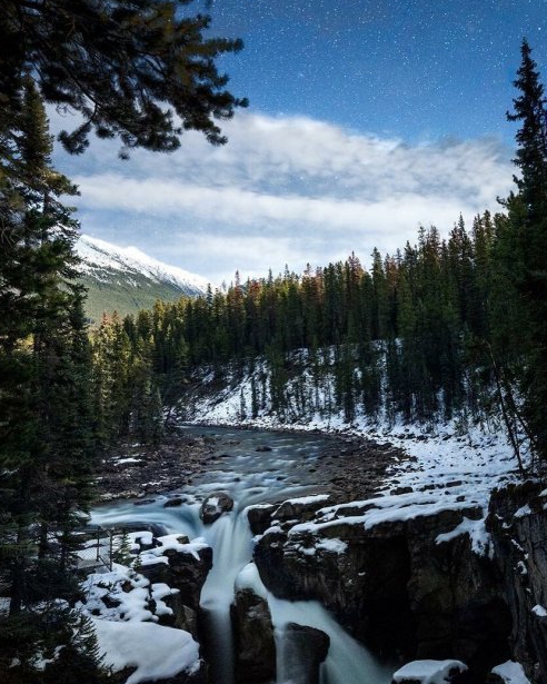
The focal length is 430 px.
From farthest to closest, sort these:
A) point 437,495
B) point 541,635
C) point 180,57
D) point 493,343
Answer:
point 493,343
point 437,495
point 541,635
point 180,57

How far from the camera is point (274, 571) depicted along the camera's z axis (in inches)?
729

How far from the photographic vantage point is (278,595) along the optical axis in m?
18.0

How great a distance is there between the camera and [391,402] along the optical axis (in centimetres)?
6445

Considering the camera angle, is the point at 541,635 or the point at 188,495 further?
the point at 188,495

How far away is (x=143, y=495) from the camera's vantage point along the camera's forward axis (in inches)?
1262

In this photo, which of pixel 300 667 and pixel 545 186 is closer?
pixel 300 667

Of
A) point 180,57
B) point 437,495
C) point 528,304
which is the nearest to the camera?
point 180,57

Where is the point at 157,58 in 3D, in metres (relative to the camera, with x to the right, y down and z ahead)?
(-1.33, -3.24, 4.99)

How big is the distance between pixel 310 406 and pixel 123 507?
52034 mm

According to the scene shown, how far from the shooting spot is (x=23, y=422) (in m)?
6.10

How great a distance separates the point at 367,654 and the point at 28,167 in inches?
735

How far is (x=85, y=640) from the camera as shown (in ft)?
29.3

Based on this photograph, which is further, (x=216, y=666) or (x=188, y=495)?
(x=188, y=495)

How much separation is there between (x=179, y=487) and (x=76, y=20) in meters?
33.7

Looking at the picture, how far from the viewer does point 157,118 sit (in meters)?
5.56

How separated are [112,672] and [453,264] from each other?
7603 cm

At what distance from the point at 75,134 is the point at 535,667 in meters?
15.5

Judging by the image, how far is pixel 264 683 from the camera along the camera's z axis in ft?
47.9

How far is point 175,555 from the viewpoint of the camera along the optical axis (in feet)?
56.2

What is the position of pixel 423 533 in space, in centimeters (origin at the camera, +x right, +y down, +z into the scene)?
(561, 720, 1629)

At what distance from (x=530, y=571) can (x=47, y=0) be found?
14759 mm

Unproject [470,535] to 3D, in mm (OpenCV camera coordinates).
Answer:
(6945, 6825, 15287)
